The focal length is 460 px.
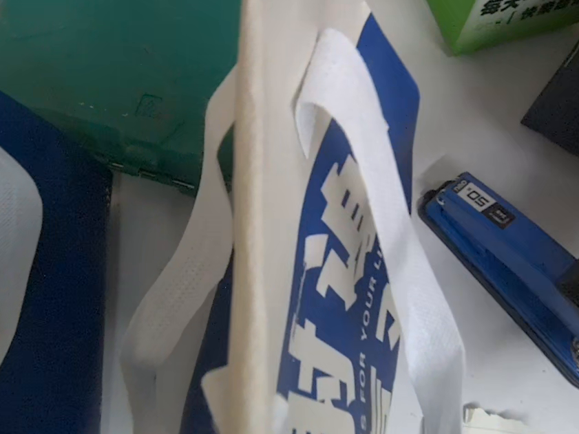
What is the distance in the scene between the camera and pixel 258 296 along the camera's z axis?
0.081 meters

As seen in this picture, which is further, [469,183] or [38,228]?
[469,183]

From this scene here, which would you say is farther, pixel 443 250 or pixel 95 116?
pixel 443 250

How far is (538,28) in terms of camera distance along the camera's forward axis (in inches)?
15.61

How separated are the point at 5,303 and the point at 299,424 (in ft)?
0.477

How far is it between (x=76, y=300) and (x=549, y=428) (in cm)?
30.1

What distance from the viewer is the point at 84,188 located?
0.924ft

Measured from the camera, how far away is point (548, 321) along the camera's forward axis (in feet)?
0.986

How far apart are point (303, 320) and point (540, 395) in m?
0.241

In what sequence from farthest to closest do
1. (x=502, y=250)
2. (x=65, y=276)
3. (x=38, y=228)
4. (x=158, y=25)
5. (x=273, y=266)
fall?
(x=158, y=25) → (x=502, y=250) → (x=65, y=276) → (x=38, y=228) → (x=273, y=266)

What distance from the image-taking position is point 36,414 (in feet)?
0.704

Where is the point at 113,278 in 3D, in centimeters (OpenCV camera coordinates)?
(-13.0, 4.2, 32.5)

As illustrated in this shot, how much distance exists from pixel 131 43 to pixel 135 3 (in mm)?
35

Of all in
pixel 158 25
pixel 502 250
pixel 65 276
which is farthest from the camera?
pixel 158 25

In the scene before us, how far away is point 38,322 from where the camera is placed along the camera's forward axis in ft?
0.736

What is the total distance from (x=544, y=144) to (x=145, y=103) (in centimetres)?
30.1

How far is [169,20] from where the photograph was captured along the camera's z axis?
0.331 metres

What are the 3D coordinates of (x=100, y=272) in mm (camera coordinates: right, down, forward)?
(-125, 34, 292)

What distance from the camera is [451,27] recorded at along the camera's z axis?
1.261ft

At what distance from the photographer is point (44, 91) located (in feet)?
1.014

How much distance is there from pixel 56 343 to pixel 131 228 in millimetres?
116

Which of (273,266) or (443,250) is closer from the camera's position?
(273,266)

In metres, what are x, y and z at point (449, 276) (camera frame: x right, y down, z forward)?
(0.110, 0.039, 0.339)
